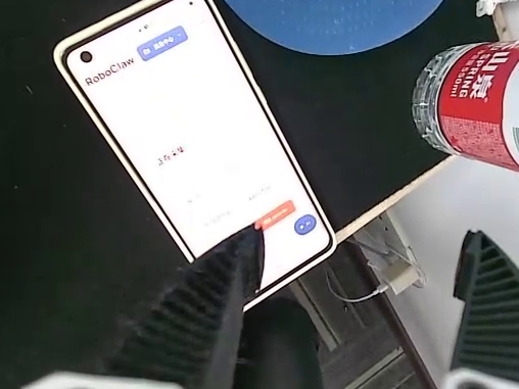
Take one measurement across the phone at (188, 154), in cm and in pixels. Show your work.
True span ≈ 7.8 cm
Edge pixels: (135, 184), (270, 110)
Apparent span = √((270 − 135)² + (184 − 110)²) = 154 px
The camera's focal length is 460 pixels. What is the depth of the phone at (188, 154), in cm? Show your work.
Distance from the camera = focal length × true span / apparent span = 460 × 7.8 / 154 = 23.3 cm
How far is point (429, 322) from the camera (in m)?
0.963
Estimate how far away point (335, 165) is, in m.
0.276
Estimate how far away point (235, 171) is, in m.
0.246
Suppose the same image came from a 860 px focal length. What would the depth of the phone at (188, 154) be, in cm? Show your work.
Distance from the camera = focal length × true span / apparent span = 860 × 7.8 / 154 = 43.6 cm
